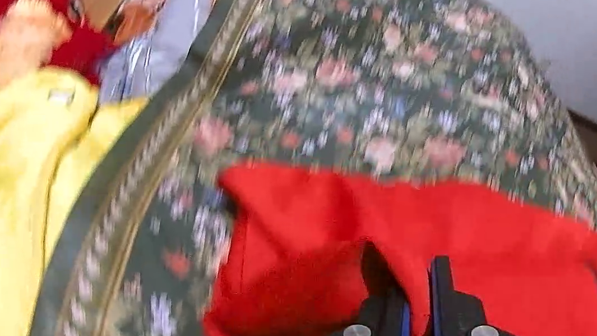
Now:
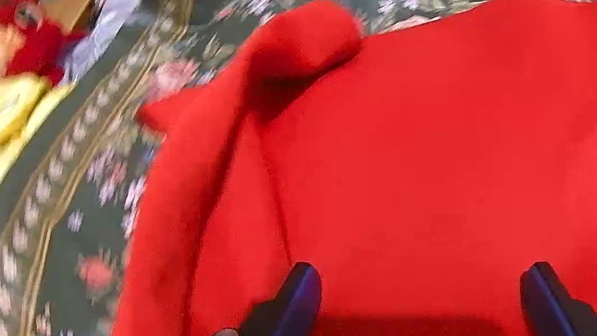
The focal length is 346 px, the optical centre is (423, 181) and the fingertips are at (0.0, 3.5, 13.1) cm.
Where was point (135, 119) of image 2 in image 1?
[191, 161]
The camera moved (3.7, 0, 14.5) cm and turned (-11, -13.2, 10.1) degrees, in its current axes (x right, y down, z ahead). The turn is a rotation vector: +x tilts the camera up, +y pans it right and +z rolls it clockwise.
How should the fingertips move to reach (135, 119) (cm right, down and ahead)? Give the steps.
Match in image 1: (191, 161)
Lens distortion: too large to triangulate
Depth: about 17.0 cm
Right of the camera: about -19.5 cm
Down from the camera: about -4.2 cm
From the fingertips = (right, down, depth) - fingertips = (-19.5, -4.2, 17.0) - (0.0, 3.5, 13.1) = (-19.5, -7.7, 3.9) cm
Between the fingers? no
